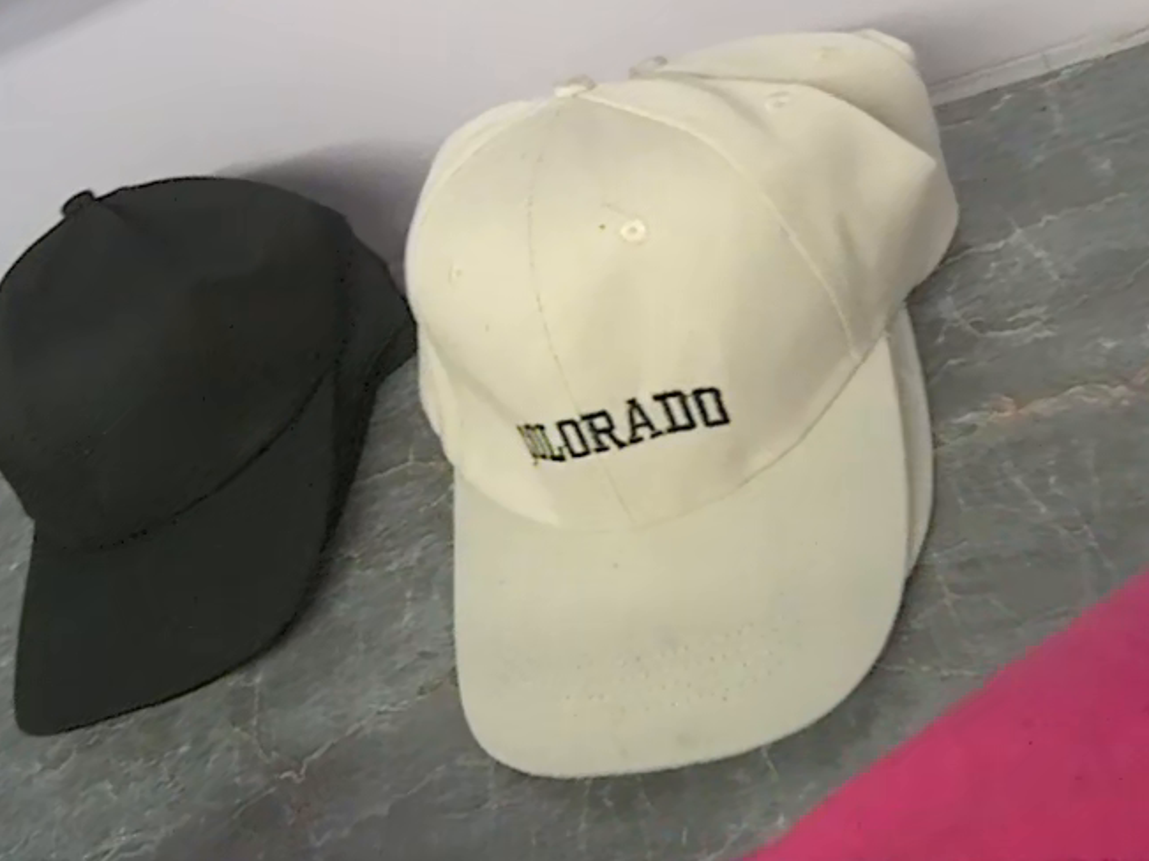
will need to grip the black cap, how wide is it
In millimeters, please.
159
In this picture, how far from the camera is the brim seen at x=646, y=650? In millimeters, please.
386
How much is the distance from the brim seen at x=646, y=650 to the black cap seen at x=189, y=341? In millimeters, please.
226
